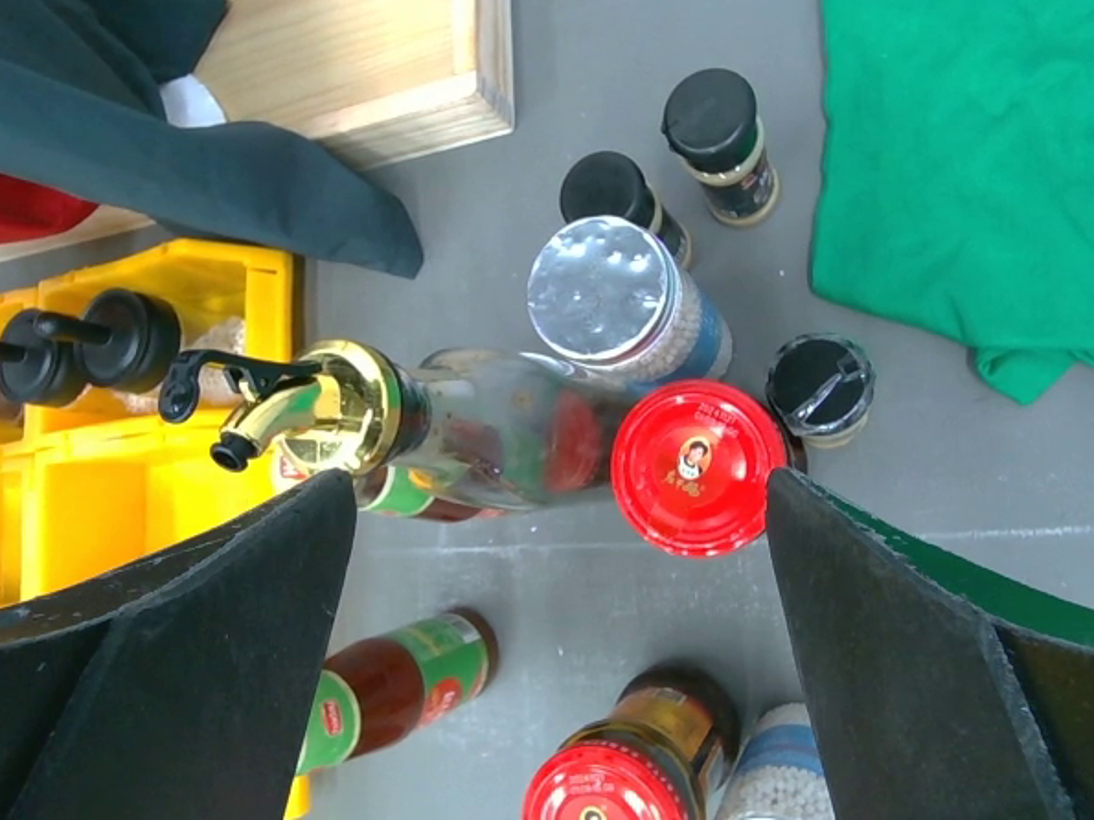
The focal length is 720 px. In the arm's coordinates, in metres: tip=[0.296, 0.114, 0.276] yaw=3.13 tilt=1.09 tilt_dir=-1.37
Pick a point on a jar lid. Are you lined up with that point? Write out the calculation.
Jar lid: pixel (697, 447)
Going straight down, the gripper lands at: (692, 496)
Error right in the image: about 0.003 m
Error up in the image: about 0.018 m
Image right, in the arm's axes = (cos(yaw), sin(yaw)) = (cos(3.13), sin(3.13)) = (-1.000, 0.012)
Image up, in the arm's axes = (-sin(yaw), cos(yaw)) = (-0.012, -1.000)
Move = error right * image right + error up * image up = 0.003 * (-1.000, 0.012) + 0.018 * (-0.012, -1.000) = (-0.003, -0.018) m
Goal = tip + move = (0.296, 0.114) + (-0.003, -0.018) = (0.293, 0.096) m
Length of the move = sqrt((-0.003)^2 + (-0.018)^2) = 0.018 m
Lined up (within 0.02 m)? 0.018 < 0.02, so yes
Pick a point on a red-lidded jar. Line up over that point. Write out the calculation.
Red-lidded jar: pixel (648, 763)
Going straight down, the gripper lands at: (692, 496)
Error right in the image: about -0.021 m
Error up in the image: about -0.098 m
Image right, in the arm's axes = (cos(yaw), sin(yaw)) = (cos(3.13), sin(3.13)) = (-1.000, 0.012)
Image up, in the arm's axes = (-sin(yaw), cos(yaw)) = (-0.012, -1.000)
Move = error right * image right + error up * image up = -0.021 * (-1.000, 0.012) + (-0.098) * (-0.012, -1.000) = (0.022, 0.098) m
Goal = tip + move = (0.296, 0.114) + (0.022, 0.098) = (0.318, 0.212) m
Length of the move = sqrt(0.022^2 + 0.098^2) = 0.100 m
Lined up before moving (within 0.02 m)? 0.100 >= 0.02, so no
